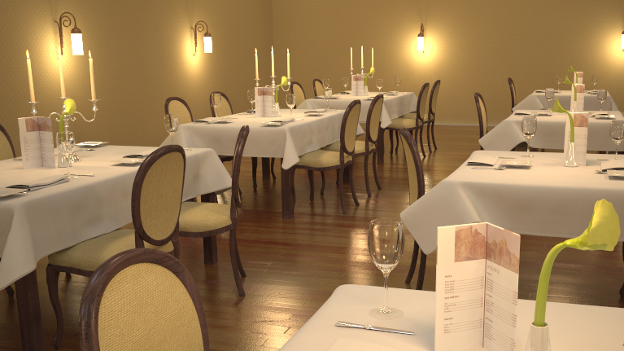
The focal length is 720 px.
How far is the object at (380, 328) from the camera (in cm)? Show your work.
Edges: (335, 323), (414, 333)
Real span ≈ 18.1 cm
Span in pixels = √((414 - 335)² + (333 - 323)²) = 80 px
Depth = focal length × real span / span in pixels = 720 × 18.1 / 80 = 162.9 cm
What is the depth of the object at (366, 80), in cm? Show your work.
Edges: (371, 66), (364, 91)
Real span ≈ 34.6 cm
Span in pixels = √((371 - 364)² + (91 - 66)²) = 26 px
Depth = focal length × real span / span in pixels = 720 × 34.6 / 26 = 958.2 cm
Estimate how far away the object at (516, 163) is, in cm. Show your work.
Edges: (500, 162), (532, 165)
Real span ≈ 17.1 cm
Span in pixels = √((532 - 500)² + (165 - 162)²) = 32 px
Depth = focal length × real span / span in pixels = 720 × 17.1 / 32 = 384.8 cm
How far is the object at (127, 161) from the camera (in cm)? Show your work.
Edges: (112, 164), (147, 157)
Real span ≈ 19.7 cm
Span in pixels = √((147 - 112)² + (164 - 157)²) = 36 px
Depth = focal length × real span / span in pixels = 720 × 19.7 / 36 = 394.0 cm
